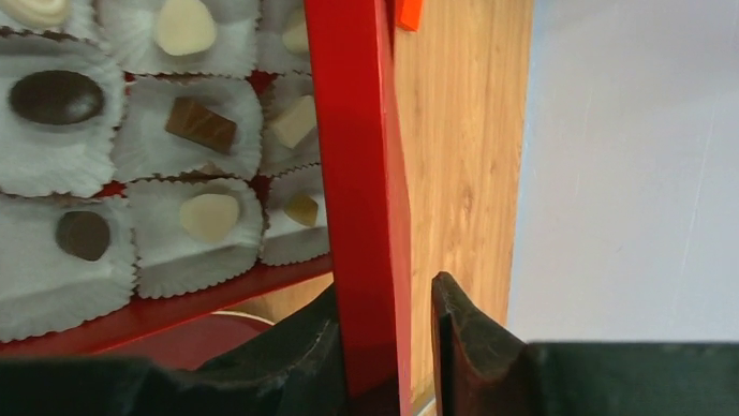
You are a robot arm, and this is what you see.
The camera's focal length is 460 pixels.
[request] How far away is the paper cup at (38, 292) from the hand's fingertips in meters? Reply in plain English.
[reply] Roughly 0.202 metres.
